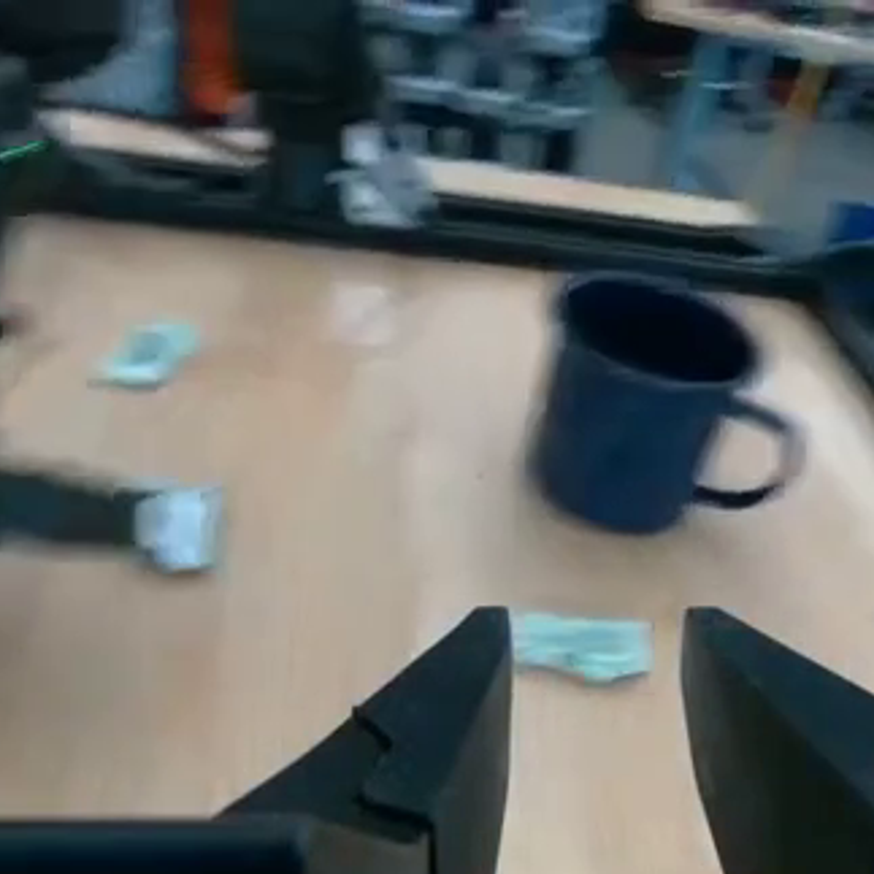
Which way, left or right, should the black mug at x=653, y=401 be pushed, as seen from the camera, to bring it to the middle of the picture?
Left

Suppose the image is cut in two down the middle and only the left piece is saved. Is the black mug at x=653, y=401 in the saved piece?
No

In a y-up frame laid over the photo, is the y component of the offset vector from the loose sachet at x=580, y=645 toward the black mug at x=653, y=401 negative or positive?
Positive

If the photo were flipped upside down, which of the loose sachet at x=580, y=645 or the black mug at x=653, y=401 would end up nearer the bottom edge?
The black mug

